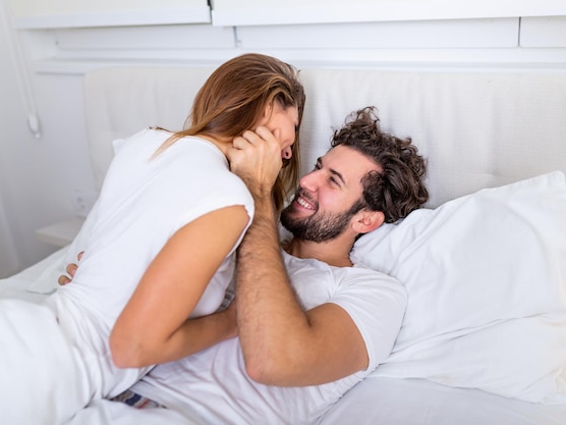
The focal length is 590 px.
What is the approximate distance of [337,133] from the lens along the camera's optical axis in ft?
5.20

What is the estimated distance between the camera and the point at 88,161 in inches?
103

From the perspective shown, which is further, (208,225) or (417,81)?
(417,81)

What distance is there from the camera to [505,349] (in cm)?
122

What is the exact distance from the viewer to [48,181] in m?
2.77

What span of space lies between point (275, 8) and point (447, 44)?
0.52 meters

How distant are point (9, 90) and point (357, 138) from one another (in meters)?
1.81

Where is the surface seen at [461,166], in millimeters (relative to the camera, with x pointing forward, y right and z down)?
(1421, 434, -111)

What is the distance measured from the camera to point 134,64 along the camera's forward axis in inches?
91.2

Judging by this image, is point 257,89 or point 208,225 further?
point 257,89

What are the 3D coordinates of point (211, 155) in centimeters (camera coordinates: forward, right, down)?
(114, -14, -11)

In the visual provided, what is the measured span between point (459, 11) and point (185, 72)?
0.84 metres

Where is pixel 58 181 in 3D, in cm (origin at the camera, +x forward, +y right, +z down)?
(276, -106, -14)

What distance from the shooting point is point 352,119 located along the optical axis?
1.57m

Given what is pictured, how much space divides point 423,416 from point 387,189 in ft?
1.77

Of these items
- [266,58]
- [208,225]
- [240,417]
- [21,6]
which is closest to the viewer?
[208,225]

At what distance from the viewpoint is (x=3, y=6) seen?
2.45 metres

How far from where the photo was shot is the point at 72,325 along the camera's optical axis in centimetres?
110

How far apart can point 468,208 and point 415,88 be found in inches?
13.6

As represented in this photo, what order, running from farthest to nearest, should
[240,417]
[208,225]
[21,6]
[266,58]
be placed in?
1. [21,6]
2. [266,58]
3. [240,417]
4. [208,225]

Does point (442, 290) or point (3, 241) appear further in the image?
point (3, 241)

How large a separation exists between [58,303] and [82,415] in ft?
0.70

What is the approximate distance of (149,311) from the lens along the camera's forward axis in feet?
3.21
